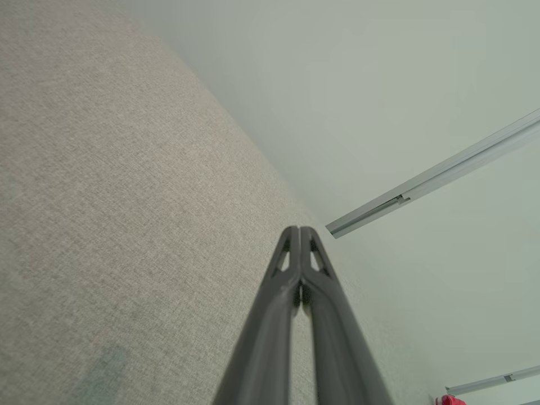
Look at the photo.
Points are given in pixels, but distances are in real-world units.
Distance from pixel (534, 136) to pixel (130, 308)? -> About 88.9 cm.
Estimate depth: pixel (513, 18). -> About 50.0 cm.
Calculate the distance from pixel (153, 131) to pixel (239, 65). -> About 47.5 cm.
